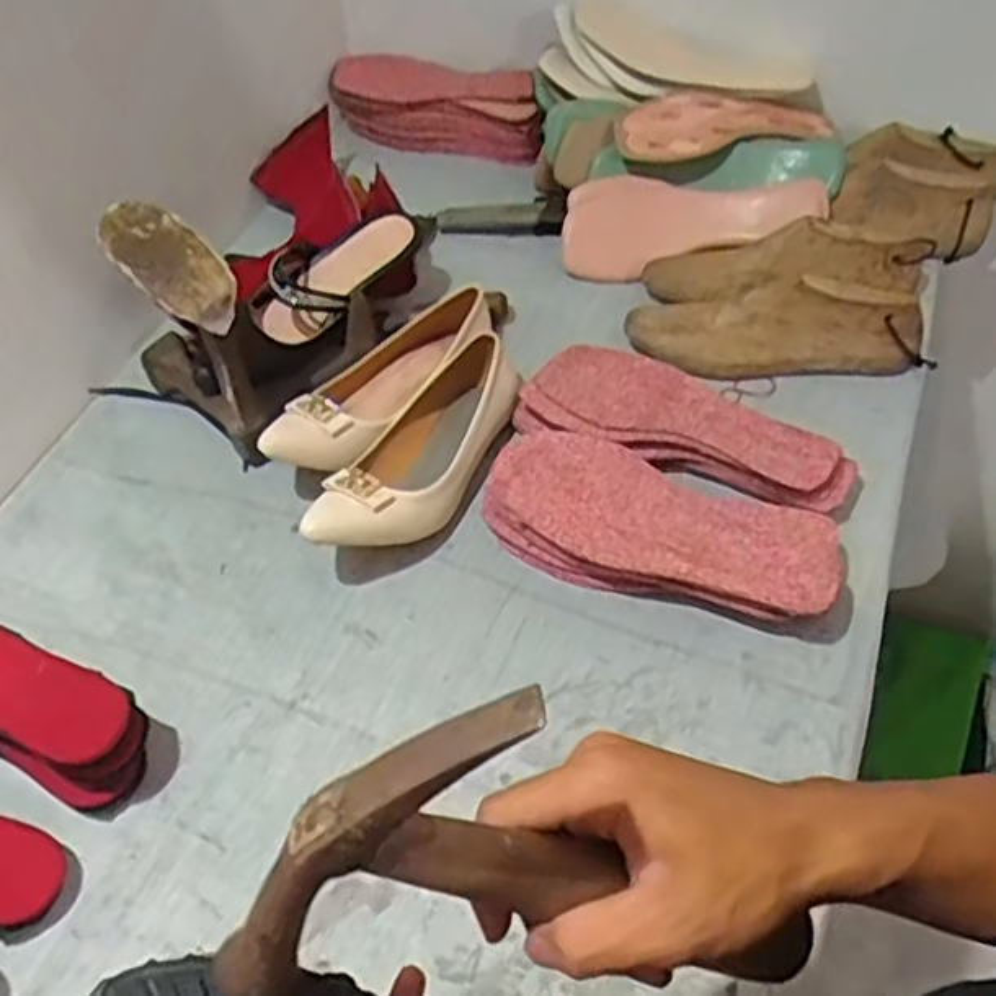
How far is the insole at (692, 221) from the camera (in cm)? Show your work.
Edges: (564, 217), (827, 217)
Physical size across the view ≈ 24.8 cm
Apparent size = 827 - 564 = 263 px
Focal length ≈ 980 px
Depth = focal length × physical size / apparent size = 980 × 24.8 / 263 = 92.4 cm
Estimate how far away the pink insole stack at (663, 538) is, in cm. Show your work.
Edges: (487, 476), (839, 595)
Physical size across the view ≈ 27.3 cm
Apparent size = √((839 - 487)² + (595 - 476)²) = 372 px
Depth = focal length × physical size / apparent size = 980 × 27.3 / 372 = 71.9 cm
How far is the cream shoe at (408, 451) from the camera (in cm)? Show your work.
Edges: (301, 536), (503, 343)
Physical size across the view ≈ 22.1 cm
Apparent size = √((503 - 301)² + (536 - 343)²) = 279 px
Depth = focal length × physical size / apparent size = 980 × 22.1 / 279 = 77.6 cm
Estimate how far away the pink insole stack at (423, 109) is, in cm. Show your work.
Edges: (330, 95), (542, 120)
Physical size across the view ≈ 24.1 cm
Apparent size = √((542 - 330)² + (120 - 95)²) = 213 px
Depth = focal length × physical size / apparent size = 980 × 24.1 / 213 = 110.9 cm
